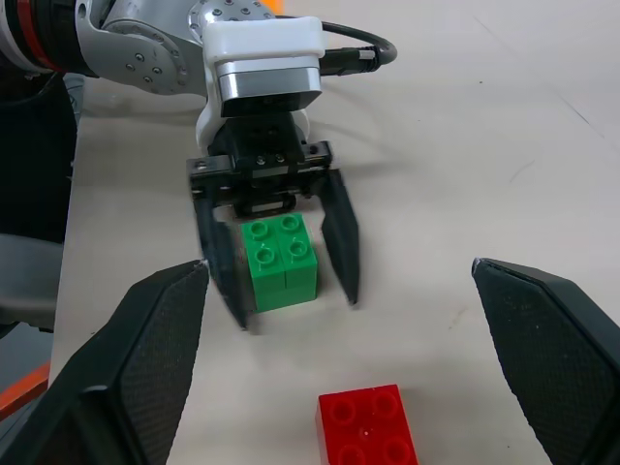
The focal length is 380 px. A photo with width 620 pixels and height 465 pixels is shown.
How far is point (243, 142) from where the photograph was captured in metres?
0.191

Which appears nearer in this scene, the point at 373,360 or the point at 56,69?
the point at 373,360

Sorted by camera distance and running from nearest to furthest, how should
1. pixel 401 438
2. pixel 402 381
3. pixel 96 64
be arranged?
pixel 401 438 → pixel 402 381 → pixel 96 64

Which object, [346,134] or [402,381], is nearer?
[402,381]

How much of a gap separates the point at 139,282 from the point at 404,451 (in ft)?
0.354

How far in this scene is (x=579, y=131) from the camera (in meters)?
0.288

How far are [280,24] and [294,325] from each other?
5.43 inches

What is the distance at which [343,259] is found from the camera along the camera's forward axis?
7.90 inches

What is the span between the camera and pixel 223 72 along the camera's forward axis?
6.29 inches

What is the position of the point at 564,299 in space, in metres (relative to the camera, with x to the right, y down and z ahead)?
(0.049, 0.013, 0.071)

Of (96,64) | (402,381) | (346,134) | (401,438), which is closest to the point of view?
(401,438)

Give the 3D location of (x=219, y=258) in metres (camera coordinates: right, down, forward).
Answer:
(-0.042, 0.013, 0.186)

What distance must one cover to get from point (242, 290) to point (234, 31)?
0.120 meters

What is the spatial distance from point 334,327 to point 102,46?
0.199 meters

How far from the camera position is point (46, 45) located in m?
0.220

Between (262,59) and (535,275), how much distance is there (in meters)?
0.133

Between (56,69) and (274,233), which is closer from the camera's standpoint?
(274,233)

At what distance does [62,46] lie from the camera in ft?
0.716

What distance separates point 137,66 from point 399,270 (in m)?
0.188

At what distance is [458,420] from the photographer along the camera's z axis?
160 millimetres

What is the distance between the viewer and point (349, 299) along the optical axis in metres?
0.198

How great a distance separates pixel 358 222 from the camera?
228 mm

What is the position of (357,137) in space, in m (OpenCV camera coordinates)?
(0.038, -0.068, 0.274)
